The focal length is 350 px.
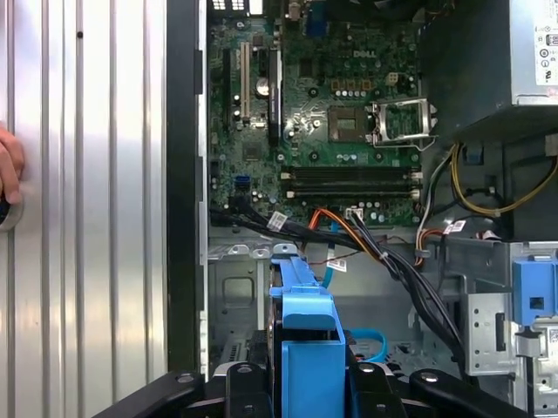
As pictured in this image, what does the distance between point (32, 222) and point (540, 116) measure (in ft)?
1.74

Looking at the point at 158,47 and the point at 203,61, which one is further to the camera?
the point at 158,47

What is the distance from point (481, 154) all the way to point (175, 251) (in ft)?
1.24

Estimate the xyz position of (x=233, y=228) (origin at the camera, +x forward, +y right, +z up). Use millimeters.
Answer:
(397, -51, -17)

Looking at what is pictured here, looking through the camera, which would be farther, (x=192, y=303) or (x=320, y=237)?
(x=320, y=237)

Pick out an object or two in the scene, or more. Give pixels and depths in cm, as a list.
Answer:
- green motherboard [331, 113]: 39.9 cm

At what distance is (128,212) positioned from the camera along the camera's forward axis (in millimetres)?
406

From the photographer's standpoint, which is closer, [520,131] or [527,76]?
[527,76]

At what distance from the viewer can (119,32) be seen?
412 mm

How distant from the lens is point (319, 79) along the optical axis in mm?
398

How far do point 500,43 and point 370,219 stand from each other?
0.20 metres

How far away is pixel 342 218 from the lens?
1.247 ft

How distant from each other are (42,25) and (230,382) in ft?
1.61

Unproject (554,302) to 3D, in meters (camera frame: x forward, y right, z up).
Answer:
(0.246, 0.199, -0.064)

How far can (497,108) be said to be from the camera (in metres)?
0.28

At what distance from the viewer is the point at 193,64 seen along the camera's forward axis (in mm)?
239

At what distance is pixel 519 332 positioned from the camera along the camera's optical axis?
0.840ft

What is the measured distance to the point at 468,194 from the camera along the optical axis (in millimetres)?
411
